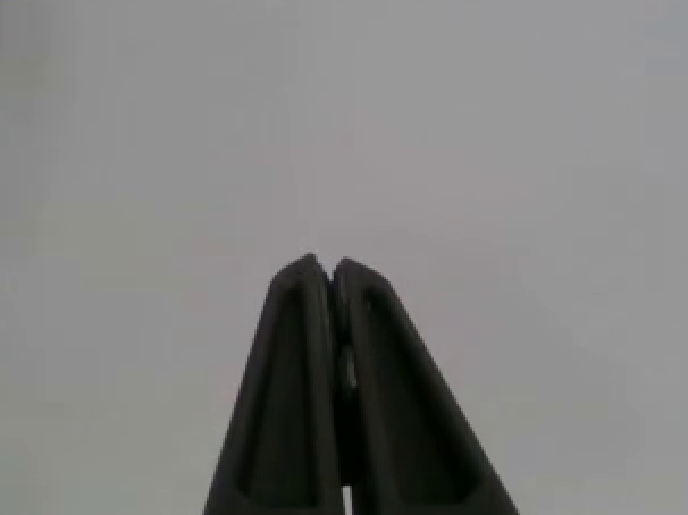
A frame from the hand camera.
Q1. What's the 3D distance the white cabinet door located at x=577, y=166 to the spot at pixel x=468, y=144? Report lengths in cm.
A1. I get 5.7 cm.

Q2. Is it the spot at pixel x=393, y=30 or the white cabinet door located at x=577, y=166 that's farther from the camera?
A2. Probably the spot at pixel x=393, y=30.

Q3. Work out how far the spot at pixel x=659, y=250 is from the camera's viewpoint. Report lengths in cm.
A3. About 31.8 cm from the camera.

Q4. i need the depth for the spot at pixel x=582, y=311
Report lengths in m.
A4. 0.343 m, roughly.

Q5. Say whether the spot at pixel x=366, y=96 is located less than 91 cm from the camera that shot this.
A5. Yep

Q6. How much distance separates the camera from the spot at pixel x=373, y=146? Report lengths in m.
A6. The spot at pixel x=373, y=146 sits about 0.415 m away.

